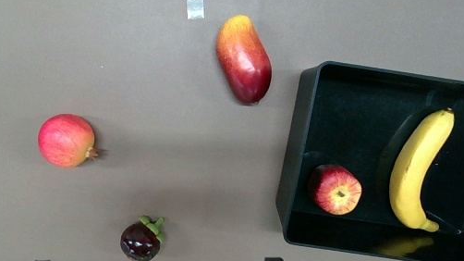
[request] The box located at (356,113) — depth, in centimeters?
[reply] 54.0 centimeters from the camera.
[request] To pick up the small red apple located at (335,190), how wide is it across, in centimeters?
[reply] It's about 7.3 centimeters across.
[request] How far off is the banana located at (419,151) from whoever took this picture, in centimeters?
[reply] Somewhere near 51.0 centimeters.
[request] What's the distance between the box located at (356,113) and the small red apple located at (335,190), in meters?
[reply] About 0.127 meters, straight-line.
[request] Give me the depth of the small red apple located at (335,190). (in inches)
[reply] Roughly 19.6 inches from the viewpoint.
